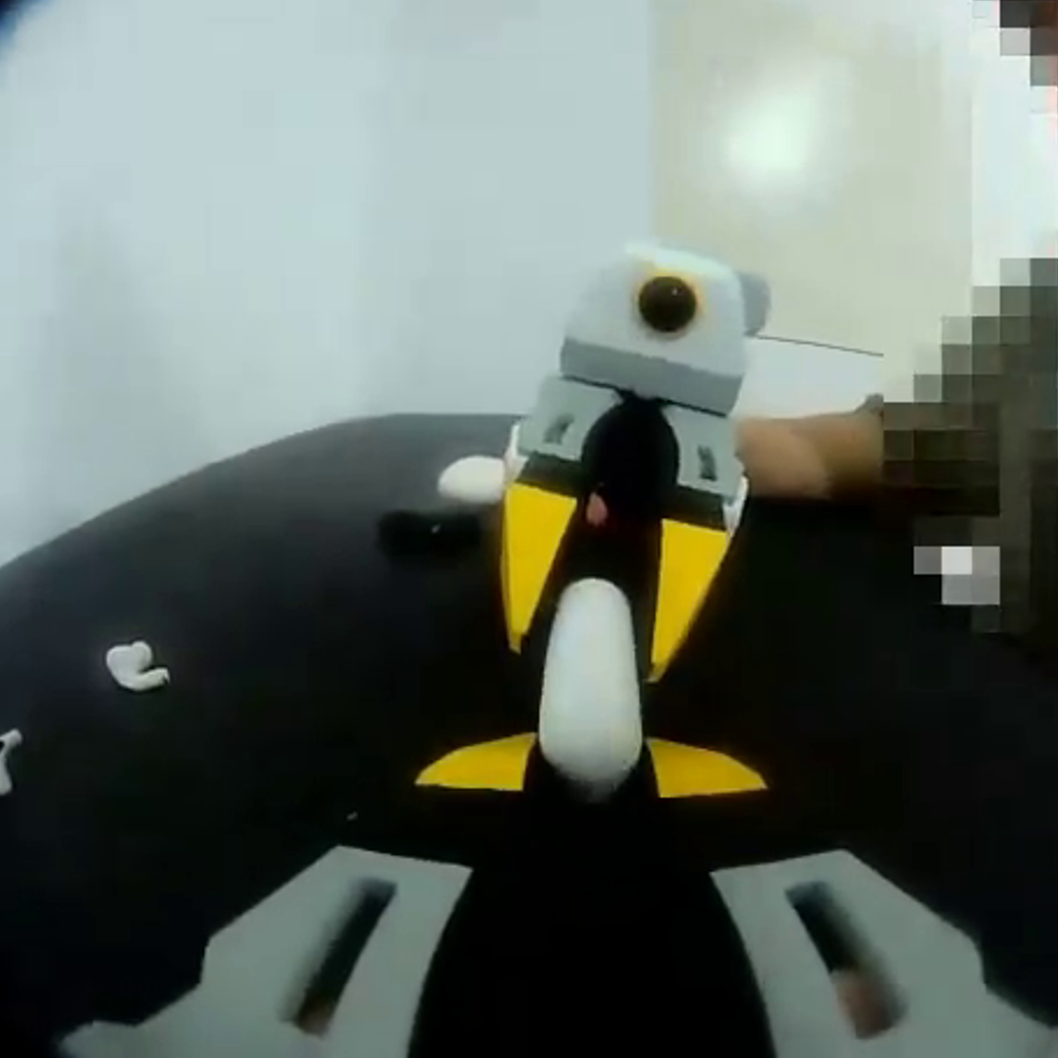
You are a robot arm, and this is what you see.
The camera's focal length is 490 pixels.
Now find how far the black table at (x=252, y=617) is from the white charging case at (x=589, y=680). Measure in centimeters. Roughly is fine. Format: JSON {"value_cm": 16}
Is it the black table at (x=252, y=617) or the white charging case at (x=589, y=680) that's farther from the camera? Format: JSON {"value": "black table"}
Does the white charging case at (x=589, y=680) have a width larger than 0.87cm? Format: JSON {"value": true}
